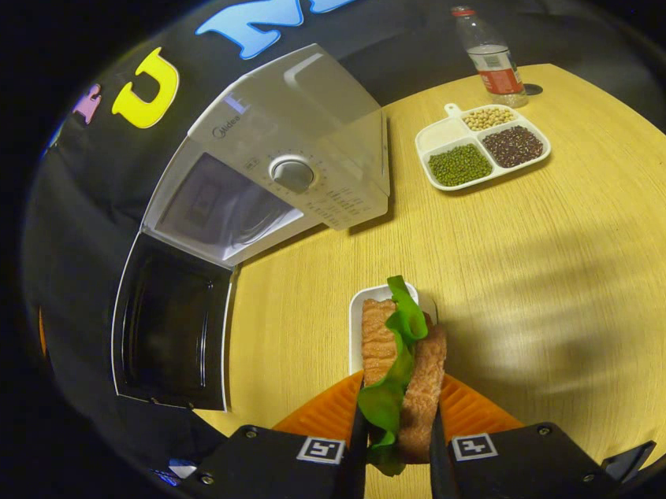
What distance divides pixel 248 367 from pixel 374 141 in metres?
0.461

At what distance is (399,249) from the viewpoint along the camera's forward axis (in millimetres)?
268

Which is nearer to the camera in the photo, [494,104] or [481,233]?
[481,233]

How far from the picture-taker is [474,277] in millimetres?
195

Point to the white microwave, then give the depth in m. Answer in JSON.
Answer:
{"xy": [281, 175], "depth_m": 0.229}

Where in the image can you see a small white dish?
[356,318]

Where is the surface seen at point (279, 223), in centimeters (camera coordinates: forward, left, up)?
(39.2, 8.6, 4.6)

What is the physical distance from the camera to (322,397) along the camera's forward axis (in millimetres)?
102

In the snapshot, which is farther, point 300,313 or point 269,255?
point 269,255

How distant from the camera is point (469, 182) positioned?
22.4 centimetres

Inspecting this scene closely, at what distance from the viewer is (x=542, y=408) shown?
3.95 inches

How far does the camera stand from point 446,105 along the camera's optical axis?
30.9 centimetres

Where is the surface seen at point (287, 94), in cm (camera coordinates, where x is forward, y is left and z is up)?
(19.0, 5.3, 16.1)

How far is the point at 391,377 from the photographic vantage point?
3.70 inches

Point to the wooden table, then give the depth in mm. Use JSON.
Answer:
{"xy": [597, 253], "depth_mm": 118}

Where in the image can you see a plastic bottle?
(490, 53)

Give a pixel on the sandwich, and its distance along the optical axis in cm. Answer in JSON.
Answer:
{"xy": [407, 356], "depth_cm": 9.8}

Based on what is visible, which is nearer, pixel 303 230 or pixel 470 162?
pixel 470 162

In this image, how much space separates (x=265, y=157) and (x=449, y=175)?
0.197 m

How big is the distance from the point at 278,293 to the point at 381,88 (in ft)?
1.652

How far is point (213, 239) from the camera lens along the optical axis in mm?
502

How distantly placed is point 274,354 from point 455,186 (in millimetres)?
355
